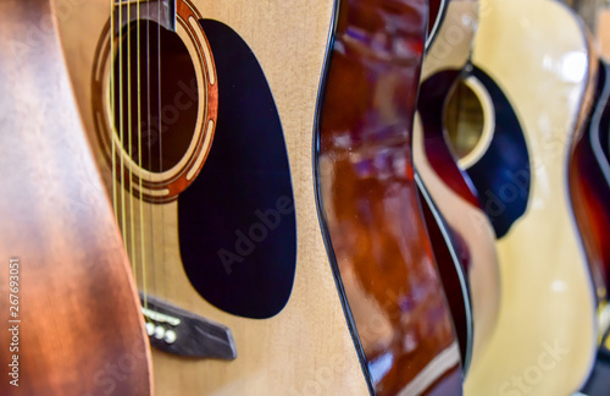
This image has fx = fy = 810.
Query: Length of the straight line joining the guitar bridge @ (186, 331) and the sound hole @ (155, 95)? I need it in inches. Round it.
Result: Just about 6 inches.
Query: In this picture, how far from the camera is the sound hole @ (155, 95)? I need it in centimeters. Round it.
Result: Its depth is about 56 centimeters.
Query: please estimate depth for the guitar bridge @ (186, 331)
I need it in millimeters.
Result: I'd estimate 544 millimeters.
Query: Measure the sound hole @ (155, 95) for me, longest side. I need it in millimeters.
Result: Approximately 104 millimeters.
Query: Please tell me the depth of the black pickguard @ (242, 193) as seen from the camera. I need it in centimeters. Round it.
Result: Close to 50 centimeters.
